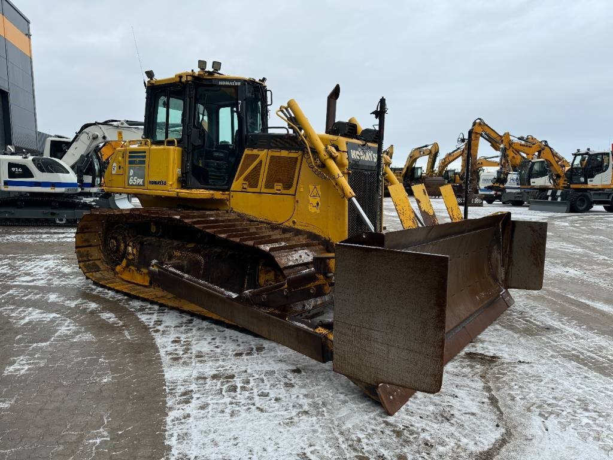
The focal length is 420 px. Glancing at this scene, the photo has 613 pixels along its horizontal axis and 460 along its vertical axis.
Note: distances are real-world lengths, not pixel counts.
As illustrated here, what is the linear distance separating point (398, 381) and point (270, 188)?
9.08 ft

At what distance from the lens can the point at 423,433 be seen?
99.8 inches

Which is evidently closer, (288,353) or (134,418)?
(134,418)

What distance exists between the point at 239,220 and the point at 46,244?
7101 millimetres

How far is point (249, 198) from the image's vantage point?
4.85m

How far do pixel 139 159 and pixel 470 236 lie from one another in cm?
438

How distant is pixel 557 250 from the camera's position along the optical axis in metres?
9.39

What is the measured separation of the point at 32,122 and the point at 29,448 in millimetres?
29691

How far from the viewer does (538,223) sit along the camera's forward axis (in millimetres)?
4719

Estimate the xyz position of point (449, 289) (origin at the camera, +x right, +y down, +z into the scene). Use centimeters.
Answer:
(127, 53, 371)

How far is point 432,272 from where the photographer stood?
2.25 metres

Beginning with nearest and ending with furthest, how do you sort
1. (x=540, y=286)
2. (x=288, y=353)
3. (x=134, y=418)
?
(x=134, y=418) < (x=288, y=353) < (x=540, y=286)

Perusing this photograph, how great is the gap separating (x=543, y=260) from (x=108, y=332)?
469 centimetres

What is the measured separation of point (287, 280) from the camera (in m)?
3.51

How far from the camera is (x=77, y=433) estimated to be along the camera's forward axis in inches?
98.1

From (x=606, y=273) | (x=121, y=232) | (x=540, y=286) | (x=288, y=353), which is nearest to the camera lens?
(x=288, y=353)

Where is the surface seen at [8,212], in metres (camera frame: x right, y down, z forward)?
(-9.08, -0.54, 12.75)

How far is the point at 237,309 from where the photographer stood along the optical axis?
3643 mm

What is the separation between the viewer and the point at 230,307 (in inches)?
146

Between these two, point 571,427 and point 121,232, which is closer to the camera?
point 571,427

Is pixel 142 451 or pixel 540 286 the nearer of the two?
pixel 142 451

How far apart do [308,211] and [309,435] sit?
2.41m

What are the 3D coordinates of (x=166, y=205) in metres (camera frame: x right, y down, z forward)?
(-1.96, -0.35, 5.88)
